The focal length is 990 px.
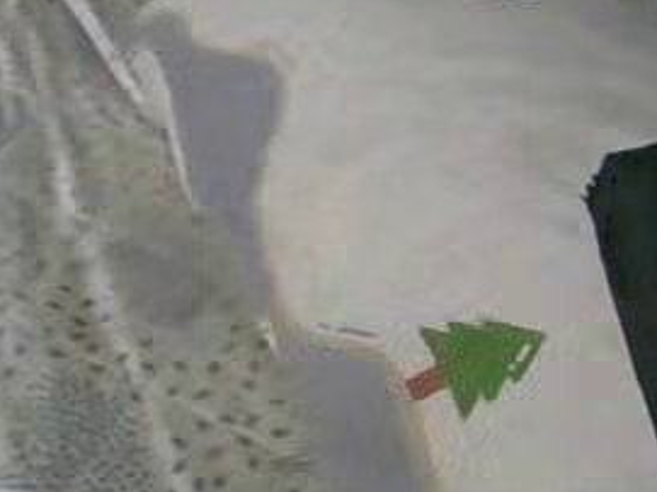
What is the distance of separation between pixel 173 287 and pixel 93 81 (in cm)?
23.0

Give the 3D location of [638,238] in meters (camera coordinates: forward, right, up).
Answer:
(0.103, 0.030, 0.001)

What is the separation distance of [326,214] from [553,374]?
0.138 m

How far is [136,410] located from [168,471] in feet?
0.136

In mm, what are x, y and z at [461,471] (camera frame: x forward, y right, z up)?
(419, 51, -88)

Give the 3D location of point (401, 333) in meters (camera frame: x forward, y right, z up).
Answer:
(0.453, 0.030, -0.038)

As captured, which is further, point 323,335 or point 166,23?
point 166,23

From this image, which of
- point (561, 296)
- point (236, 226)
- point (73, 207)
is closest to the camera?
point (561, 296)

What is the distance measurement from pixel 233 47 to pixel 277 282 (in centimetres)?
16.6

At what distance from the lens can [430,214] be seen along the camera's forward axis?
47.1 centimetres

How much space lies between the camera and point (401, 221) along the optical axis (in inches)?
18.68

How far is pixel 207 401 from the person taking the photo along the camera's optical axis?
56.1 cm

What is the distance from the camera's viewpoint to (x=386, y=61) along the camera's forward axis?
53.5 cm

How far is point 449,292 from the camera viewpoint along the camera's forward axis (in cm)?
44.9

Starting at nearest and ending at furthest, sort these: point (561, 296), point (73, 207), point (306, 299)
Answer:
point (561, 296) → point (306, 299) → point (73, 207)

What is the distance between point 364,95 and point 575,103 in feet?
0.343

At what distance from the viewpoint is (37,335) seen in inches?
22.45

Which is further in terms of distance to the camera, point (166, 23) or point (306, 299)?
point (166, 23)

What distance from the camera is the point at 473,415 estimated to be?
0.424 metres

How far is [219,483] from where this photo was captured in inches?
20.65

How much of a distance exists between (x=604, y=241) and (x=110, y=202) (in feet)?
1.911

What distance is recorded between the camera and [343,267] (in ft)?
1.586

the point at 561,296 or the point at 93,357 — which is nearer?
the point at 561,296
